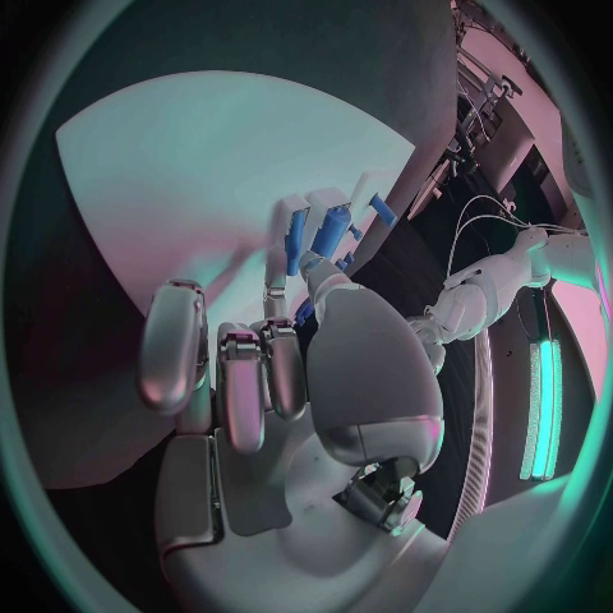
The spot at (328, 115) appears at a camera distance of 0.084 m.
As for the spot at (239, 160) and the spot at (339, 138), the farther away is the spot at (339, 138).
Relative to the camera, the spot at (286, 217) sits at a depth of 0.118 m.
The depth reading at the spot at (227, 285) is 0.135 m.
